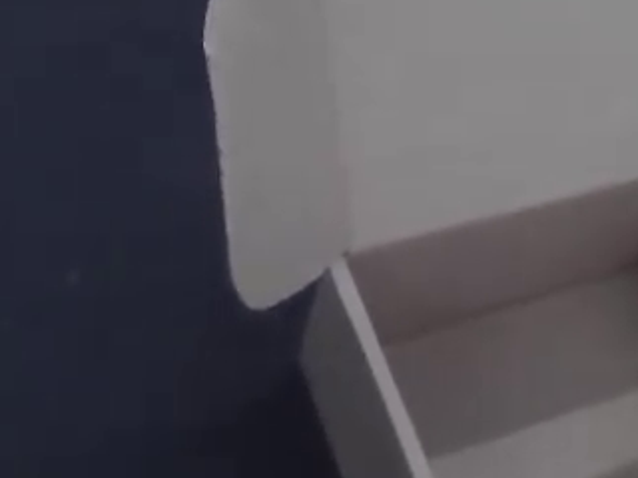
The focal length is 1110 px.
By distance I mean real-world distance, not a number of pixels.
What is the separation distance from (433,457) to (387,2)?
18.0 centimetres

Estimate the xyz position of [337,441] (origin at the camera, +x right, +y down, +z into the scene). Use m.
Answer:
(0.007, 0.076, 0.406)

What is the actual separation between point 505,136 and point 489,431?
13.0 cm

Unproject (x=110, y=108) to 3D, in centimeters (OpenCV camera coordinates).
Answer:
(-9.3, -5.8, 48.4)

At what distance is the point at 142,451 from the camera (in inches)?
16.08

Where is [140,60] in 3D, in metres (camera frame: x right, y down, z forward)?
(-0.082, -0.082, 0.500)

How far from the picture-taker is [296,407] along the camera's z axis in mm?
426

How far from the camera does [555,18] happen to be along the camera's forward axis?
36.1 cm

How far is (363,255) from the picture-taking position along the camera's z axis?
1.183 feet

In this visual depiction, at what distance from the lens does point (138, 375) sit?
42.4 centimetres

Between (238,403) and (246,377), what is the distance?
12 mm

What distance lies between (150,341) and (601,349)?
188 millimetres

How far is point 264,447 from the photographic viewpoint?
41.6 centimetres

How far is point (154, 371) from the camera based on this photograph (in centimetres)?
42.5

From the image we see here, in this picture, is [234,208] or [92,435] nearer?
[234,208]

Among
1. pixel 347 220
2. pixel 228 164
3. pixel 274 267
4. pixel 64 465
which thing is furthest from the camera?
pixel 64 465

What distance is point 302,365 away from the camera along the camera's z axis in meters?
0.43

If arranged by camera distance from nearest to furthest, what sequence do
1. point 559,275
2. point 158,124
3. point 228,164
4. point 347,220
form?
point 228,164
point 347,220
point 559,275
point 158,124

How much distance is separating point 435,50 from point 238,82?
3.87 inches

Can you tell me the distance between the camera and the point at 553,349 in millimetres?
452

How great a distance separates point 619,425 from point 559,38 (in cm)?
17.0

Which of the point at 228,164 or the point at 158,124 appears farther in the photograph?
the point at 158,124

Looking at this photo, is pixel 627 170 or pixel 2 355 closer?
pixel 627 170
